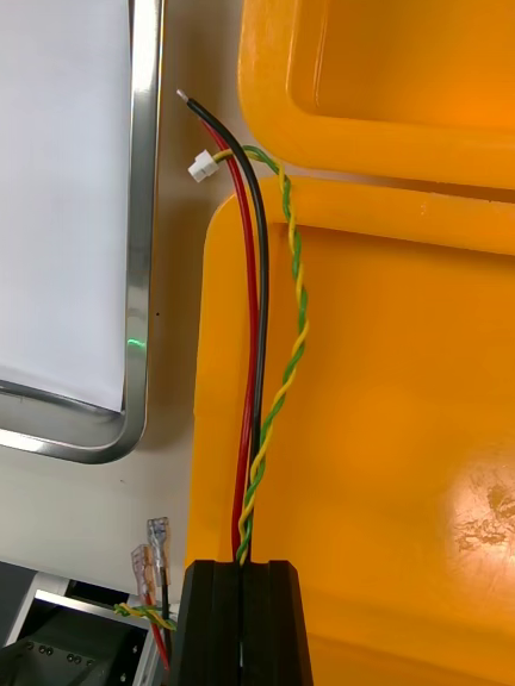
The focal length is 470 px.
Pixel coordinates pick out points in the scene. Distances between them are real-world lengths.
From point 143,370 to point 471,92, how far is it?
184 mm

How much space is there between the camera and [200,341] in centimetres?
17.4

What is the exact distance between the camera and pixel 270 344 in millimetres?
240

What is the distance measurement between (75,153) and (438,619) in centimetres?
33.2

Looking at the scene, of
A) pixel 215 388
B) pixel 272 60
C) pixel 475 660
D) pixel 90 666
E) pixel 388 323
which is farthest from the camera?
pixel 90 666

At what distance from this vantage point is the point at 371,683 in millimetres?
288

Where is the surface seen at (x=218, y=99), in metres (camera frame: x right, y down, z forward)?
(-0.017, -0.107, 0.206)

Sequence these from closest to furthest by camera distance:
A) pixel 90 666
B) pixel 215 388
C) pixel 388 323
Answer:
pixel 215 388
pixel 388 323
pixel 90 666

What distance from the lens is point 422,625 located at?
0.949 feet

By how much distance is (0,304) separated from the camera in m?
0.256

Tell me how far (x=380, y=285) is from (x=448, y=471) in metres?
0.108

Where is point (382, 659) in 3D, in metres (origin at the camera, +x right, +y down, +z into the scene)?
(0.080, 0.204, 0.300)

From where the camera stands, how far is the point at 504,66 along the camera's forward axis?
18.4cm

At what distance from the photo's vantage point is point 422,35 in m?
0.185

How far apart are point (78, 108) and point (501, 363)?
0.230 meters

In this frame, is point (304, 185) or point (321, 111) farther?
point (321, 111)

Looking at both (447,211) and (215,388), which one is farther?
(215,388)

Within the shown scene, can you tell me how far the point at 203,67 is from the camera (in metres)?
0.202

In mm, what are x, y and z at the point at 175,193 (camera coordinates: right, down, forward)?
(-39, -71, 223)

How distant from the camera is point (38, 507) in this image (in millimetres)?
315

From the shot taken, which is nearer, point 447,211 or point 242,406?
point 447,211

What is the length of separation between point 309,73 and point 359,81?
2.7 centimetres

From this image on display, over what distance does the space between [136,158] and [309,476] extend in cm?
18.5
